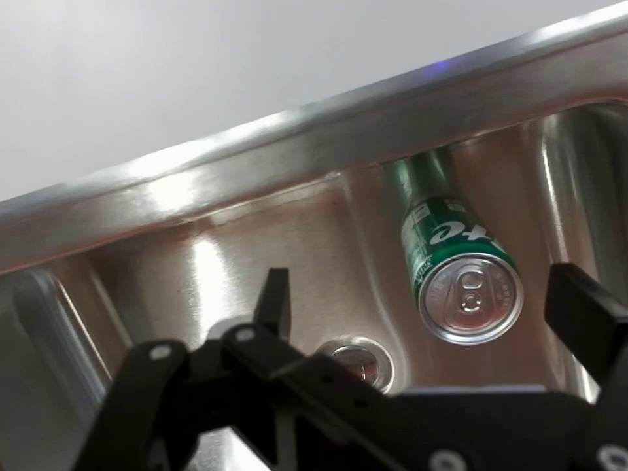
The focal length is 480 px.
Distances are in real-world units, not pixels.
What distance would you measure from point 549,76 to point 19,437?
368mm

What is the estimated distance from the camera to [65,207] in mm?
219

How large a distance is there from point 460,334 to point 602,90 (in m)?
0.141

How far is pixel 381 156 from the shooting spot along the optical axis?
198 mm

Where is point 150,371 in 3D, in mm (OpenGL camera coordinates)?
(-34, -29, -102)

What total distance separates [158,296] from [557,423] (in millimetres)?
323

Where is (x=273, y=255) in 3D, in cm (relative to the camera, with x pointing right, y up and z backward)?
(-2.9, -1.5, -35.0)

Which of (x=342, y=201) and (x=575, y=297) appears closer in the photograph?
(x=575, y=297)

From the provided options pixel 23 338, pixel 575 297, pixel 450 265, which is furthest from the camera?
pixel 23 338

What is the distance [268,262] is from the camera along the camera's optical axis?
1.155 ft

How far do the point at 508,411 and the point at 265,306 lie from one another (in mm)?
67

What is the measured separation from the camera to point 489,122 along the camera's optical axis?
191 millimetres

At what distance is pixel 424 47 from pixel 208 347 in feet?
0.577

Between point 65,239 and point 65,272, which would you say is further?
point 65,272

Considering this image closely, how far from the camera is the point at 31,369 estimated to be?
1.095 ft

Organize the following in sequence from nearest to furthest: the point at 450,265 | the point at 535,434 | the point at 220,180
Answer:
the point at 535,434, the point at 220,180, the point at 450,265

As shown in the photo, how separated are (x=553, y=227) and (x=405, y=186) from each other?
10.3cm

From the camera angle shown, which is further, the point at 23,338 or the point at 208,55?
the point at 23,338

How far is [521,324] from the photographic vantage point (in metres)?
0.349

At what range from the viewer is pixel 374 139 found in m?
0.196

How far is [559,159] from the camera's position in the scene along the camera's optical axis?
0.986ft

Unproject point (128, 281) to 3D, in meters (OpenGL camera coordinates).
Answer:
(-0.139, -0.035, -0.364)

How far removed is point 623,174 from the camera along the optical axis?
0.262 metres
